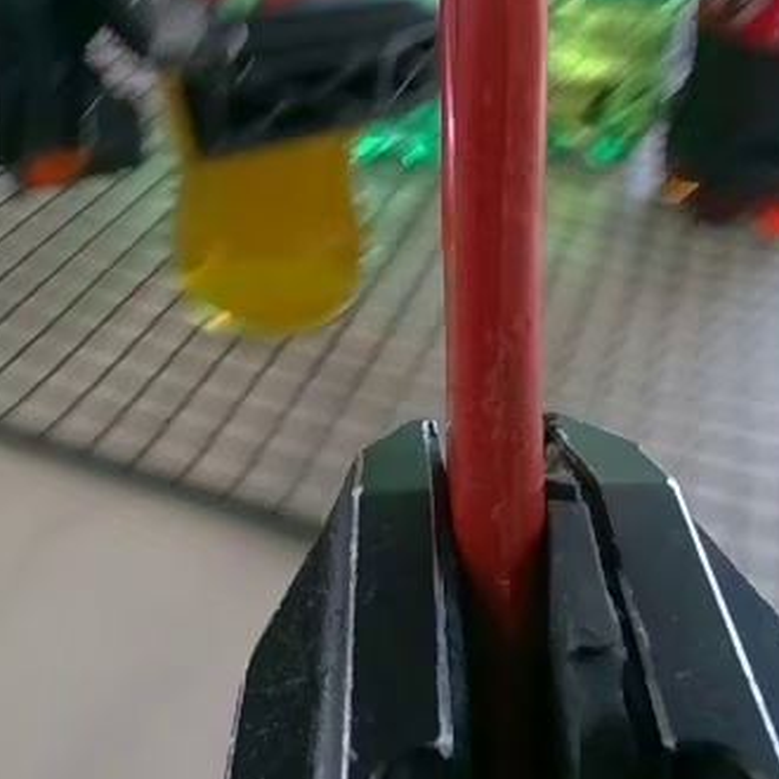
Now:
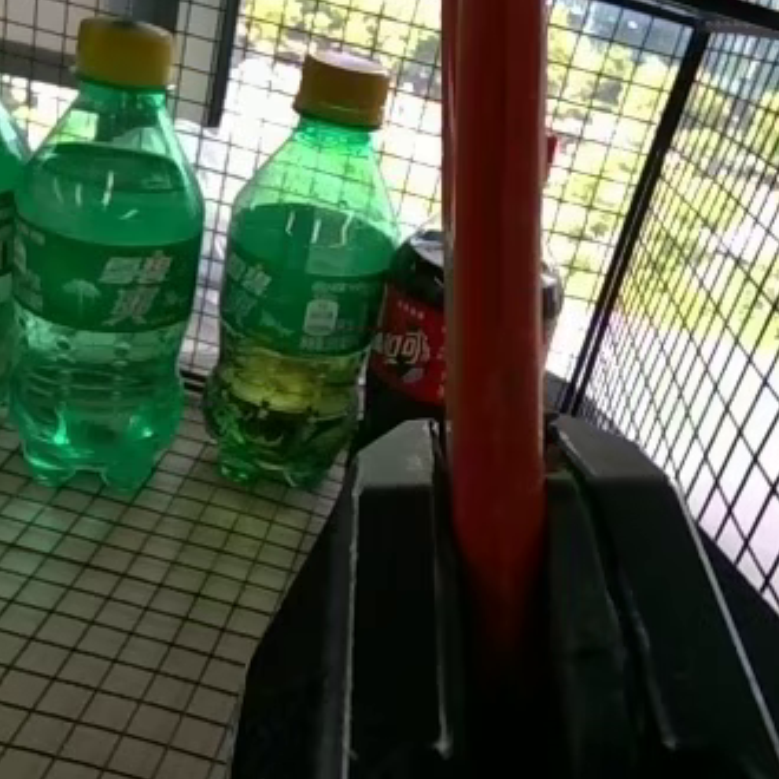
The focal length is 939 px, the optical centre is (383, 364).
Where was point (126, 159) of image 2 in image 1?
out of view
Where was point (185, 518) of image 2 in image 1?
hidden
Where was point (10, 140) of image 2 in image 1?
out of view
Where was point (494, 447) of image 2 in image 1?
on the gripper
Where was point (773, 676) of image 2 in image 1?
on the gripper
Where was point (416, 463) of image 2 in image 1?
on the gripper
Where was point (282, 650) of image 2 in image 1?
on the gripper
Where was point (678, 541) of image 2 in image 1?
on the gripper
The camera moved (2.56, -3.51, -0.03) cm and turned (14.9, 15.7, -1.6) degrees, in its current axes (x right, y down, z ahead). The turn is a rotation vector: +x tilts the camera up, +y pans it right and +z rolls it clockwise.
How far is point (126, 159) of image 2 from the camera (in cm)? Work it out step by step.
Same point in image 1: out of view, so can't triangulate
Depth ≈ 30.1 cm
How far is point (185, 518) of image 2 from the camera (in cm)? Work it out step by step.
Same point in image 1: hidden, so can't triangulate
Depth ≈ 34.8 cm
